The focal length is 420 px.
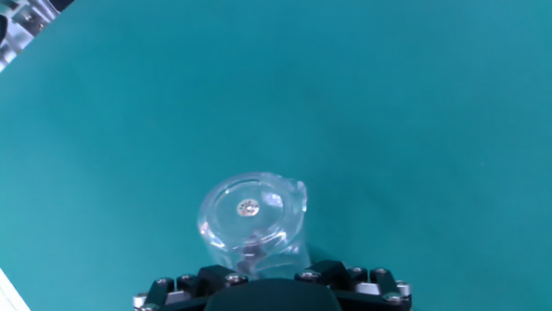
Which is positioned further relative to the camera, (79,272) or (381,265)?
(79,272)

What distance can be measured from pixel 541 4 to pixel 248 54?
0.292 m

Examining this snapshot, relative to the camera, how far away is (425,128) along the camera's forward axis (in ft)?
1.354

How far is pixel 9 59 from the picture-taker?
0.482 metres

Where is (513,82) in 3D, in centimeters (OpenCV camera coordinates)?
(22.8, -7.0, 40.6)

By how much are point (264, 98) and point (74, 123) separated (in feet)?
0.691

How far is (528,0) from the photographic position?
0.410m

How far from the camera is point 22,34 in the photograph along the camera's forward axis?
47.8 cm

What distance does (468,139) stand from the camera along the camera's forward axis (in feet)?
1.334

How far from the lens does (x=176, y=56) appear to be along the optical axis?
1.478 feet

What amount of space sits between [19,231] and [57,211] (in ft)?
0.159

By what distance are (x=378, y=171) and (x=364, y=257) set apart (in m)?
0.086

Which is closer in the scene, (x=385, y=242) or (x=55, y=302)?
(x=385, y=242)

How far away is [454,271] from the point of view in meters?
0.399

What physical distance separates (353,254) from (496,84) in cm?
21.6

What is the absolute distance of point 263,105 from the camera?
0.435 m

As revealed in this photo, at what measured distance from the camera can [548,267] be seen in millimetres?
389

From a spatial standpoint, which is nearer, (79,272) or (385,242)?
(385,242)

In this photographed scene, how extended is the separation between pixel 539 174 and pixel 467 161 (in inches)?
2.60

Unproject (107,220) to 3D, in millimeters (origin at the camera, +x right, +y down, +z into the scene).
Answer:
(-179, 69, 445)

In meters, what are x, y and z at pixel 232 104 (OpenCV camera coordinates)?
(-0.046, -0.053, 0.439)
